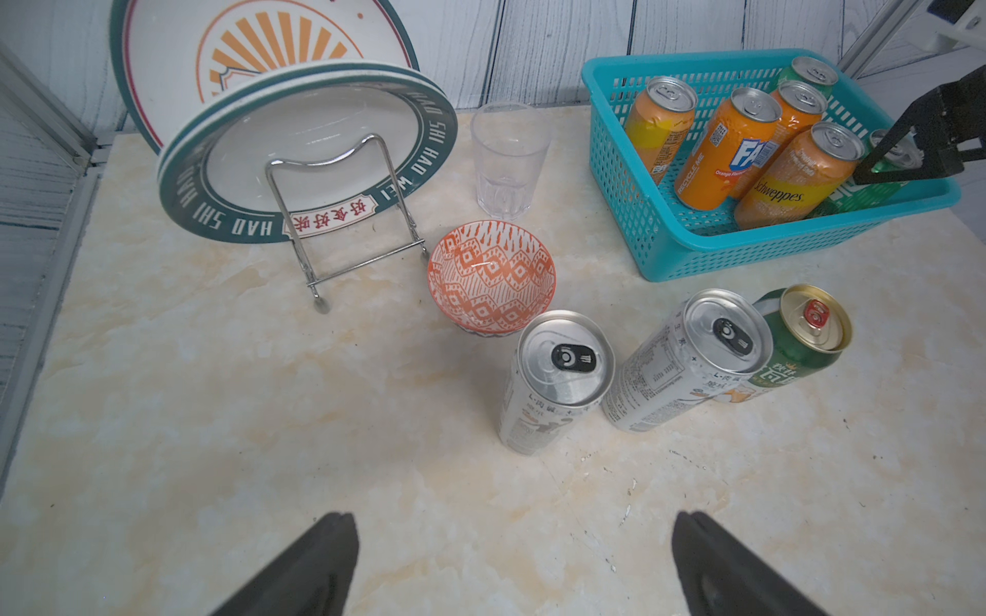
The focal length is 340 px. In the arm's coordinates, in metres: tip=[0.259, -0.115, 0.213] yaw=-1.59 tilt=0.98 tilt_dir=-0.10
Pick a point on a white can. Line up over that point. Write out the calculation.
White can: pixel (563, 366)
Spot straight below the gripper: (475, 526)
Gap right in the image ≈ 0.038 m
Gap up in the image ≈ 0.069 m
Image right, in the arm's axes = (cos(yaw), sin(yaw)) = (cos(-1.59), sin(-1.59)) = (-0.019, -1.000)
Image up, in the arm's axes = (-sin(yaw), cos(yaw)) = (1.000, -0.019)
Move = gap right × image right + gap up × image up = 0.038 × (-0.019, -1.000) + 0.069 × (1.000, -0.019) = (0.068, -0.039) m
Target = tip + move = (0.259, -0.115) + (0.068, -0.039) = (0.327, -0.154) m
Distance to move = √(0.068² + (-0.039)²) = 0.078 m
Lined up before the move (within 0.02 m)? 0.078 ≥ 0.02, so no
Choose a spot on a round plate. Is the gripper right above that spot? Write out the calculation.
Round plate: pixel (190, 47)
Spot straight below the gripper: (475, 526)
Gap right in the image ≈ -0.197 m
Gap up in the image ≈ 0.249 m
Image right, in the arm's axes = (cos(yaw), sin(yaw)) = (cos(-1.59), sin(-1.59)) = (-0.019, -1.000)
Image up, in the arm's axes = (-sin(yaw), cos(yaw)) = (1.000, -0.019)
Move = gap right × image right + gap up × image up = -0.197 × (-0.019, -1.000) + 0.249 × (1.000, -0.019) = (0.253, 0.192) m
Target = tip + move = (0.259, -0.115) + (0.253, 0.192) = (0.512, 0.077) m
Distance to move = √(0.253² + 0.192²) = 0.318 m
Lined up (within 0.02 m)? 0.318 ≥ 0.02, so no
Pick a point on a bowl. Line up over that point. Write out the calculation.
Bowl: pixel (491, 266)
Spot straight below the gripper: (475, 526)
Gap right in the image ≈ 0.008 m
Gap up in the image ≈ 0.220 m
Image right, in the arm's axes = (cos(yaw), sin(yaw)) = (cos(-1.59), sin(-1.59)) = (-0.019, -1.000)
Image up, in the arm's axes = (-sin(yaw), cos(yaw)) = (1.000, -0.019)
Move = gap right × image right + gap up × image up = 0.008 × (-0.019, -1.000) + 0.220 × (1.000, -0.019) = (0.220, -0.012) m
Target = tip + move = (0.259, -0.115) + (0.220, -0.012) = (0.479, -0.127) m
Distance to move = √(0.220² + (-0.012)²) = 0.220 m
Lined up before the move (within 0.02 m)? 0.220 ≥ 0.02, so no
